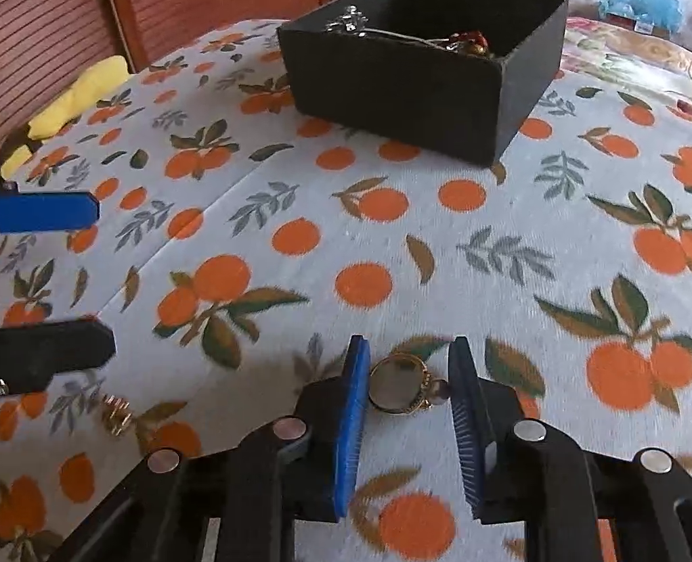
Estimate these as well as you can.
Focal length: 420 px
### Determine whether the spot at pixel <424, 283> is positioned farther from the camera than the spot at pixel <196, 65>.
Nope.

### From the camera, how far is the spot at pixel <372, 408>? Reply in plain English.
The spot at pixel <372, 408> has a depth from the camera of 127 millimetres.

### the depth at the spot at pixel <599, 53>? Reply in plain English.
From where the picture was taken, the spot at pixel <599, 53> is about 835 millimetres away.

